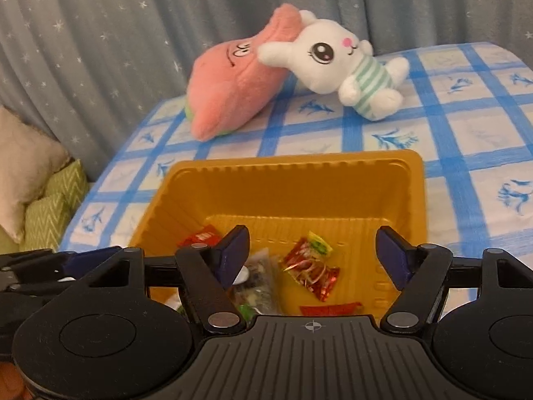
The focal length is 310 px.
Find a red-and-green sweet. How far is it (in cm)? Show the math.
Pixel: (312, 268)
Opposite edges: (293, 246), (335, 283)
Size in the image = √((335 − 293)² + (283 − 246)²) = 56 px
Real size ≈ 4.9 cm
Depth = focal length × real size ÷ size in the image = 310 × 4.9 ÷ 56 = 27.1 cm
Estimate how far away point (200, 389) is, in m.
0.04
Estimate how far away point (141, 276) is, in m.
0.07
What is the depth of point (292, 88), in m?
0.55
